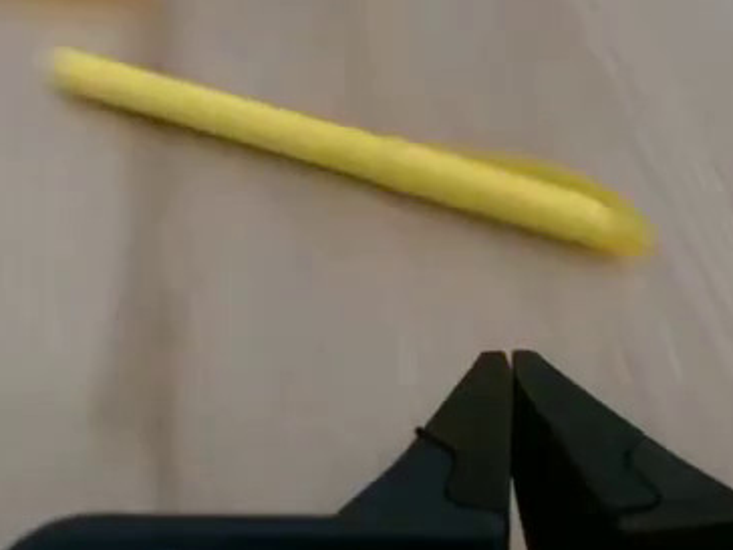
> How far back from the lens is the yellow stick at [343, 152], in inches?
about 5.9 in
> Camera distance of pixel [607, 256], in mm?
about 152 mm
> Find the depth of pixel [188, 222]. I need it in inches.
about 5.6 in
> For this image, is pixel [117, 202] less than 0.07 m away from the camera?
nope
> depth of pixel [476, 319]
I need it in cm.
about 14.0 cm
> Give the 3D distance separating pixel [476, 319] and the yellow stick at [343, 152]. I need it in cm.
about 4.9 cm
